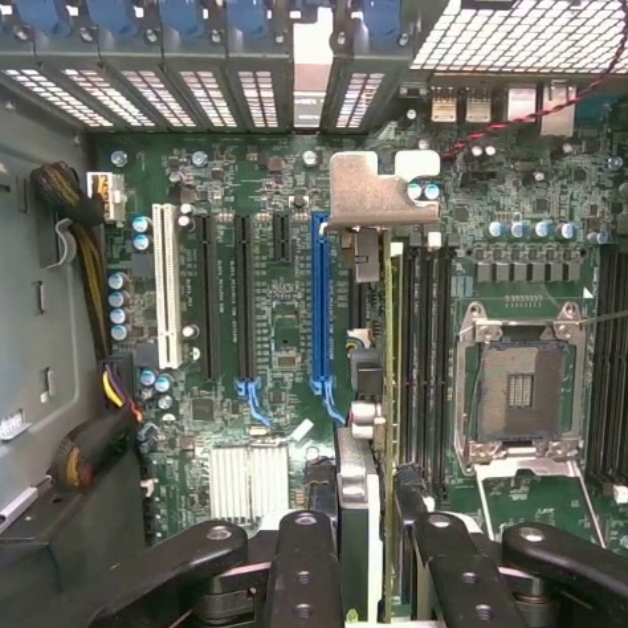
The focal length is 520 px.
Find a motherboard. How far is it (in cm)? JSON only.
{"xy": [245, 310], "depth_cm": 28.3}
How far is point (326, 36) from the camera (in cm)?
17.0
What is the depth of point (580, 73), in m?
0.25
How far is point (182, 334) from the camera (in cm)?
28.3
